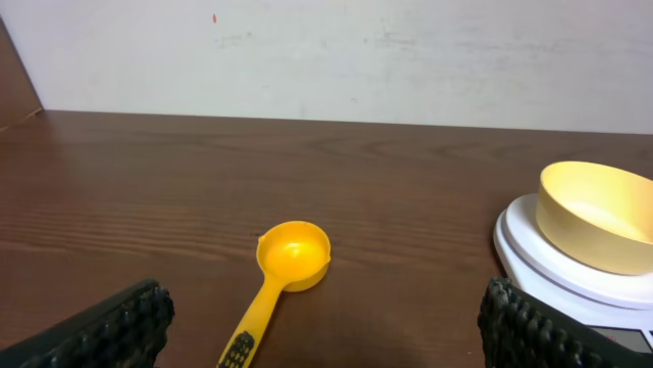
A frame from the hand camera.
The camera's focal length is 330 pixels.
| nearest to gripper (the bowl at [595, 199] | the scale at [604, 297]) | the scale |
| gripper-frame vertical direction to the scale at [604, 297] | down |
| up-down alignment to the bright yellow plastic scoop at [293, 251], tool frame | 12 centimeters down |
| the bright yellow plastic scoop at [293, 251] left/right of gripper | left |
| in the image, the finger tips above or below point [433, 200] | below |
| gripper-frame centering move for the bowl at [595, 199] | 26 centimeters right and 8 centimeters down |
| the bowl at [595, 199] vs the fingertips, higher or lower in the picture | higher |
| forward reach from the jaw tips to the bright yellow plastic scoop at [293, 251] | 18 centimeters |
